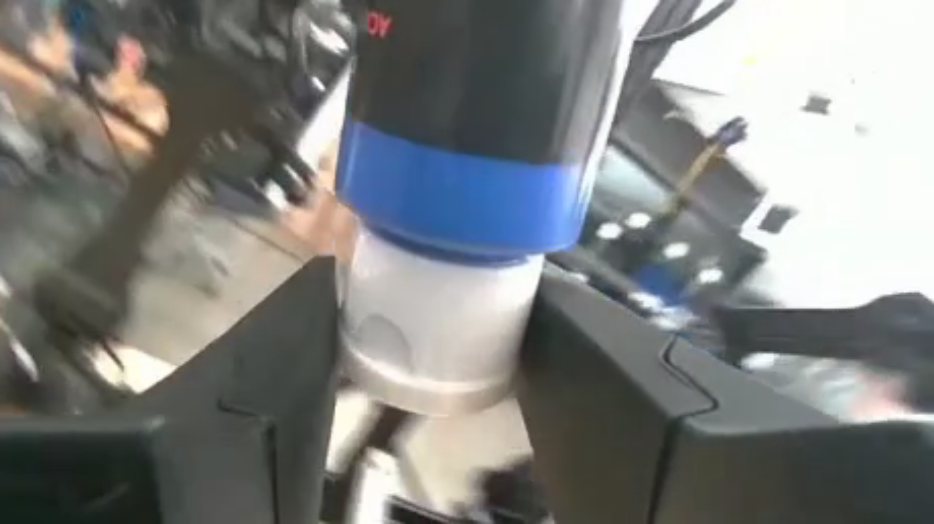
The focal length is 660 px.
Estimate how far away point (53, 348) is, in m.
0.636
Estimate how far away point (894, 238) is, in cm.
278.3
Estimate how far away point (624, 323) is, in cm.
7.9
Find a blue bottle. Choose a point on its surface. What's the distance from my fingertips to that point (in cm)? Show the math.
Where the fingertips would meet: pixel (432, 284), depth ≈ 11.0 cm
Blue bottle: pixel (490, 39), depth ≈ 7.4 cm
Ahead = object depth - fingertip depth = 7.4 - 11.0 = -3.6 cm
Right of the fingertips ≈ 0.3 cm
Down from the fingertips ≈ -3.4 cm
Distance = sqrt(ahead^2 + right^2 + down^2) = sqrt((-3.6)^2 + 0.3^2 + (-3.4)^2) = 5.0 cm
